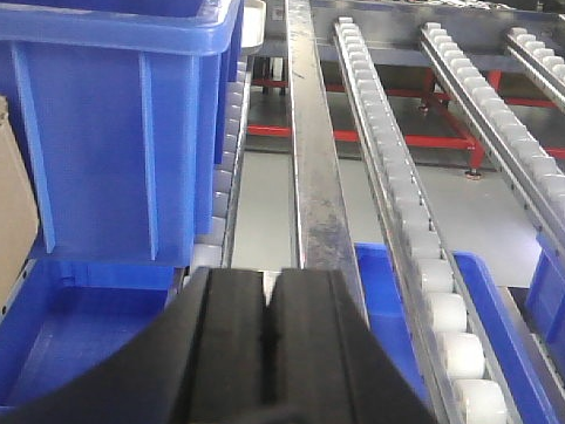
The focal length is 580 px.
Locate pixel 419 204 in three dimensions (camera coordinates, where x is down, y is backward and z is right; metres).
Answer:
(-0.007, -0.515, 0.119)

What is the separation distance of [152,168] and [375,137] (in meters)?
0.350

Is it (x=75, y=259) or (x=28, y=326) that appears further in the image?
(x=28, y=326)

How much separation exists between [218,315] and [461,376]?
11.03 inches

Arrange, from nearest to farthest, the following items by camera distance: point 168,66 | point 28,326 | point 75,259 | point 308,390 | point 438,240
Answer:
point 308,390 < point 168,66 < point 75,259 < point 438,240 < point 28,326

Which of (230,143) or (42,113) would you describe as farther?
(230,143)

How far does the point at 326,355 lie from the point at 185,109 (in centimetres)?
24.0

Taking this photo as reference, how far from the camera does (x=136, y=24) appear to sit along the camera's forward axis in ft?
0.901

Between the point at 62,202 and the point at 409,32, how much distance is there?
0.923 meters

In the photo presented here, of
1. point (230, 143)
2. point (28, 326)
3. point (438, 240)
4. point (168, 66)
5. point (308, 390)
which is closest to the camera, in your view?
point (308, 390)

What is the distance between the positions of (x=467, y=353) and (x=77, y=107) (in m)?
0.264

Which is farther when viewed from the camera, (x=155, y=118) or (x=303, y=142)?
(x=303, y=142)

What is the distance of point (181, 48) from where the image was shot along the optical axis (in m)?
0.280

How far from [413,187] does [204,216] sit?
0.693 ft

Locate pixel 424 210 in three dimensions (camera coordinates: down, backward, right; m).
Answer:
(-0.002, -0.505, 0.122)

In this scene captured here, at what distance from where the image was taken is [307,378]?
0.083 m

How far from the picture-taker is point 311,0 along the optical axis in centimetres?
107.5

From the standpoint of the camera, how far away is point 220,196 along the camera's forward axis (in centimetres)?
50.8

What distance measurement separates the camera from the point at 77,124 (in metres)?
0.313

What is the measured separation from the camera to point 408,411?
76mm

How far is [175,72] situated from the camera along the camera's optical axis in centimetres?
29.6

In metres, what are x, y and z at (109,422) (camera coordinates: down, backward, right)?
(0.023, -0.065, -0.019)

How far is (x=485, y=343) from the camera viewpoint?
36.3 cm
